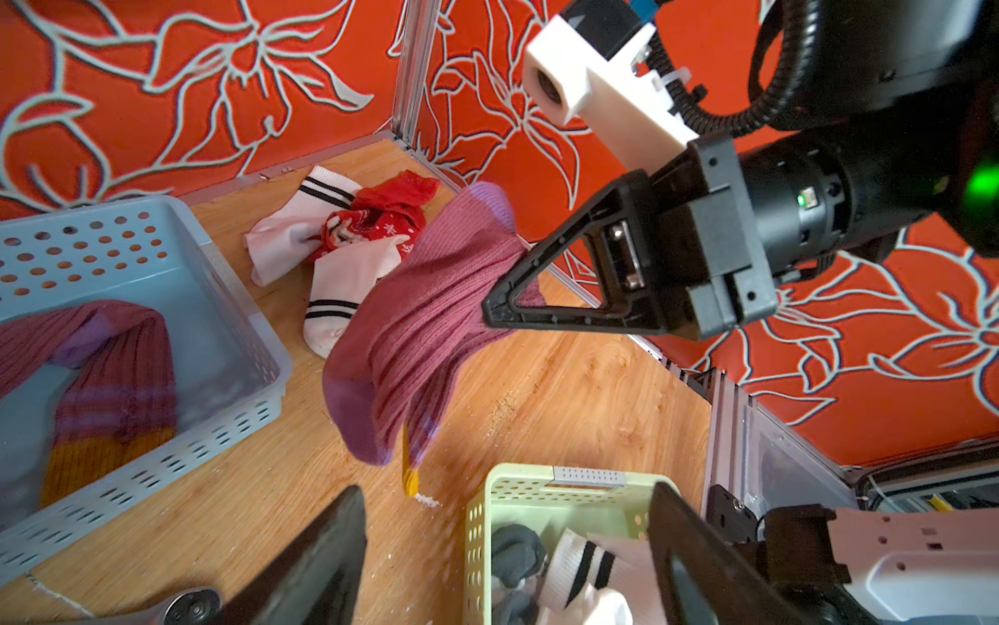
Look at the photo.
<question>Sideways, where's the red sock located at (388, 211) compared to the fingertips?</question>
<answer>left 6.2 inches</answer>
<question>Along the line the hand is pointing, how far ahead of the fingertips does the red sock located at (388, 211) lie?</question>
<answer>16.2 inches</answer>
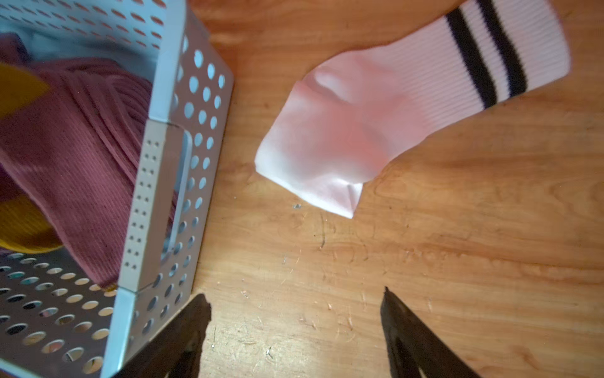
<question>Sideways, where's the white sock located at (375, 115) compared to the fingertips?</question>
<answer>right 2.2 inches</answer>
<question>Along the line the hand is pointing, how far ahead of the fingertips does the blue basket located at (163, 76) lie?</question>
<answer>1.9 inches</answer>
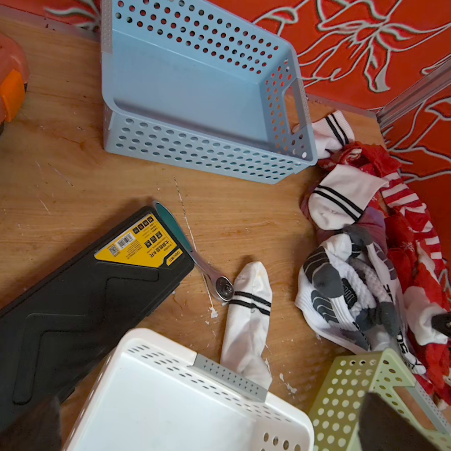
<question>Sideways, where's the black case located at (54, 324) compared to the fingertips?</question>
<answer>left 5.4 inches</answer>
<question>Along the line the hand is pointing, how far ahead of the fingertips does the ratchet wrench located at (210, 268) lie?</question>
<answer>9.9 inches</answer>
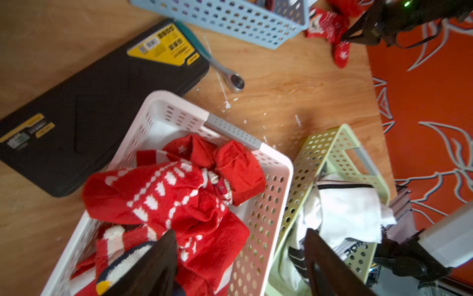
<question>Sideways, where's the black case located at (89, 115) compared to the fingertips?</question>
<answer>left 6.9 inches</answer>
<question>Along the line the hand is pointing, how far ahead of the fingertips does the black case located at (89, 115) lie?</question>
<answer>4.9 inches</answer>
